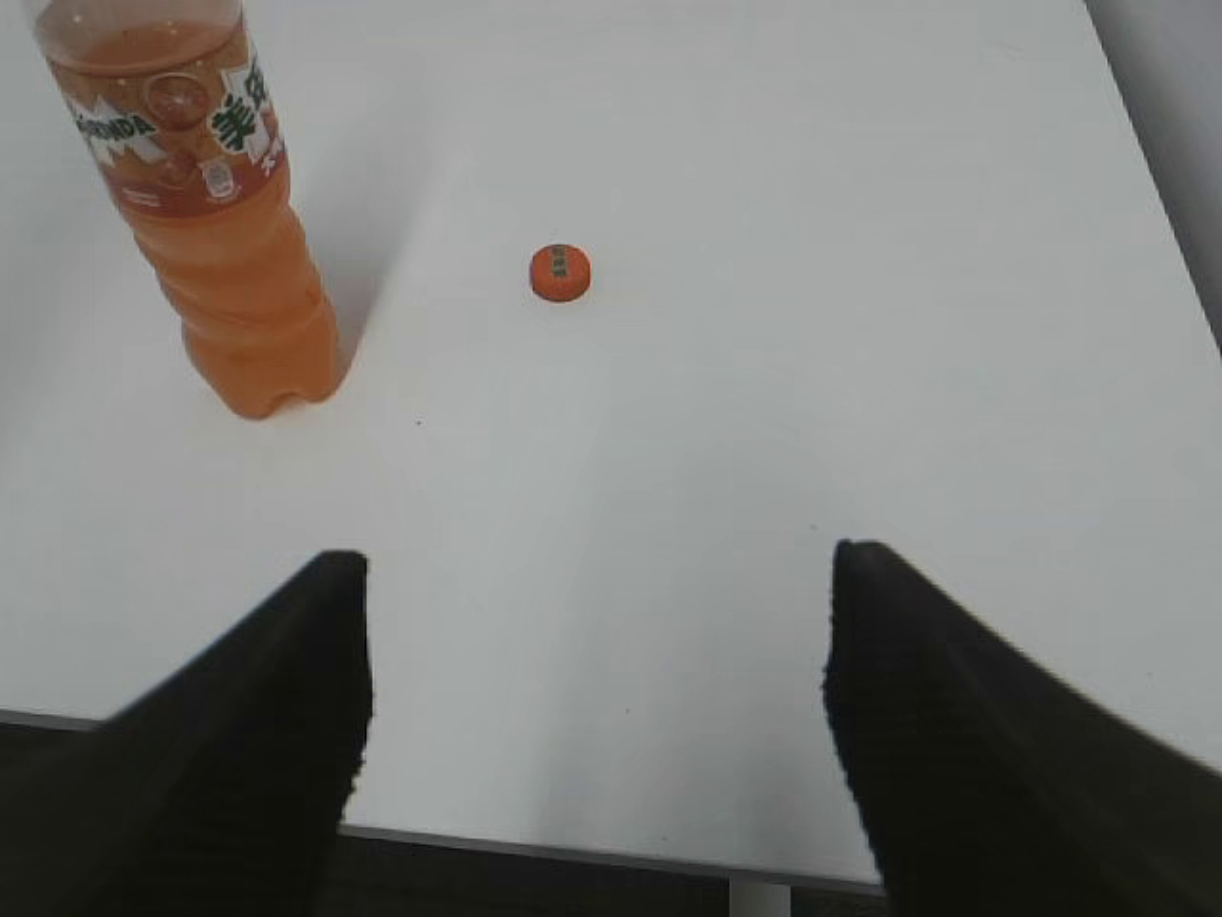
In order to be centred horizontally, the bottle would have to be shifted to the right.
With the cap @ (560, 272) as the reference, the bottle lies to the left in the picture.
